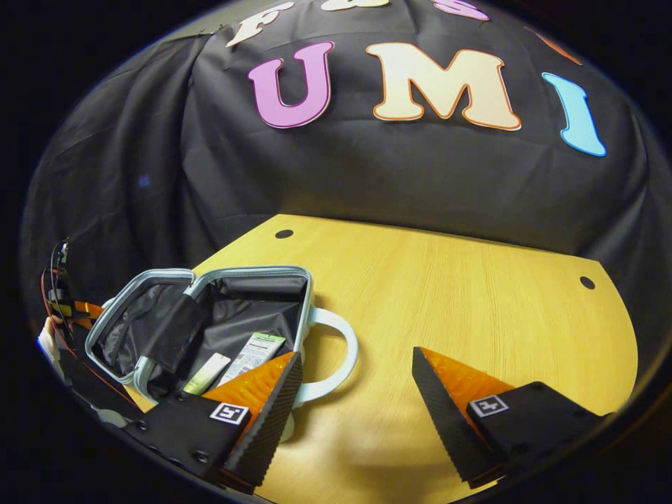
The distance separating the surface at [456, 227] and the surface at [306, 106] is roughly 55 centimeters.
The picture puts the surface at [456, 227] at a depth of 55 centimeters.
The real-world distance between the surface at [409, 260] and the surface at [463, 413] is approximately 45 centimeters.
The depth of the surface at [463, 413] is 6 centimeters.
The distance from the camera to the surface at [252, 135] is 60 centimeters.
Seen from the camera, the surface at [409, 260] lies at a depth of 49 centimeters.
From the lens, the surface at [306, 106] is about 48 centimeters away.
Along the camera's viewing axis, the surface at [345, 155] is 54 centimeters out.
